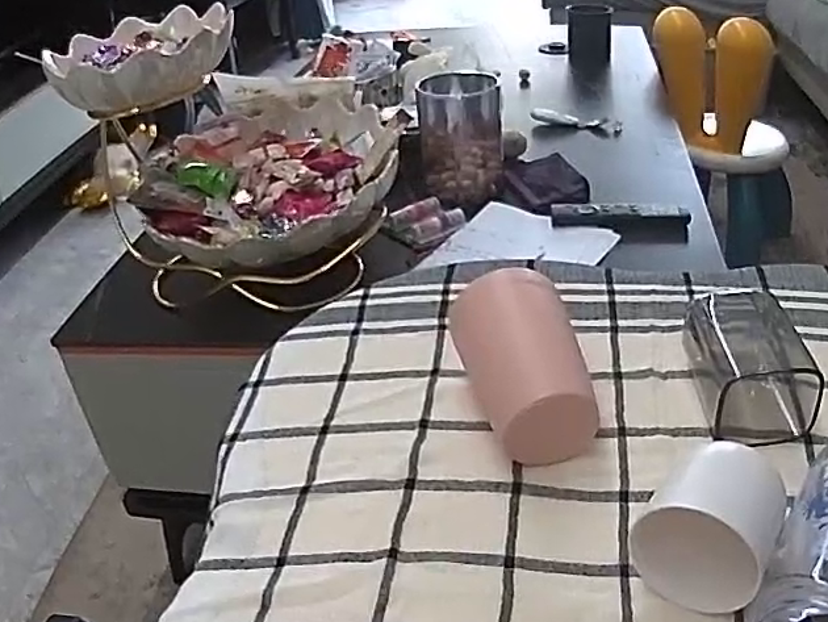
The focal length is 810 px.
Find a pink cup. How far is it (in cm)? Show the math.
Position in the image: (513, 334)
Edge pixels: (487, 274), (566, 459)
Size in the image = sqrt((566 - 487)^2 + (459 - 274)^2) = 201 px
Actual size: about 12.1 cm
Distance = focal length * actual size / size in the image = 810 * 12.1 / 201 = 48.8 cm
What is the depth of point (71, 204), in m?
2.077
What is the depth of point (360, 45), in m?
1.241
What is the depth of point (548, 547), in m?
0.415
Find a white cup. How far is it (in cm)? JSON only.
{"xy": [702, 542], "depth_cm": 34.9}
